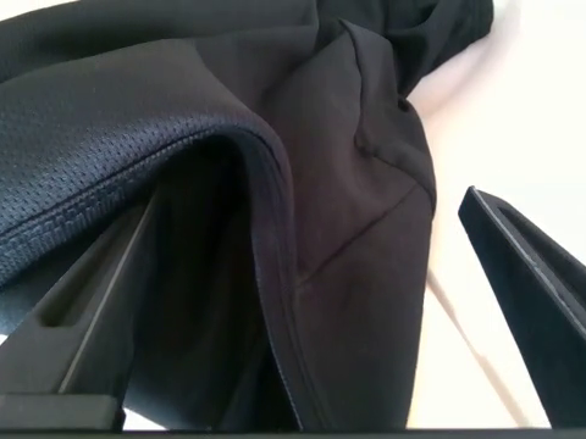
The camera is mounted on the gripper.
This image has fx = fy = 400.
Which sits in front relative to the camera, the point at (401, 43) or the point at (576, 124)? point at (576, 124)
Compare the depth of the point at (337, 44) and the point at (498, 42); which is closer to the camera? point at (337, 44)
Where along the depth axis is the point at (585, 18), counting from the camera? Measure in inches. 10.4
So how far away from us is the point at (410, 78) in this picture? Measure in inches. 14.1
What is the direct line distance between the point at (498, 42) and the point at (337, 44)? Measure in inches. 6.2
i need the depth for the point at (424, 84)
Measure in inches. 14.3
